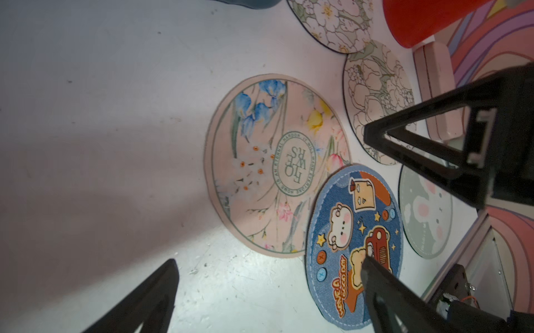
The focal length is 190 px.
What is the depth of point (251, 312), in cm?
16.3
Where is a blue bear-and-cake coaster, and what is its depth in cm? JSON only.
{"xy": [355, 229], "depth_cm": 23.1}
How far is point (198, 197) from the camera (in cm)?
15.3
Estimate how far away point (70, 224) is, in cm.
11.7
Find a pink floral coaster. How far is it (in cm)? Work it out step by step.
Location: (277, 148)
Endpoints: (233, 233), (308, 87)
Span in pixels = sqrt((308 - 233)^2 + (233 - 87)^2) = 164 px
Real span ≈ 16.9 cm
Distance = focal length * real span / span in pixels = 190 * 16.9 / 164 = 19.6 cm
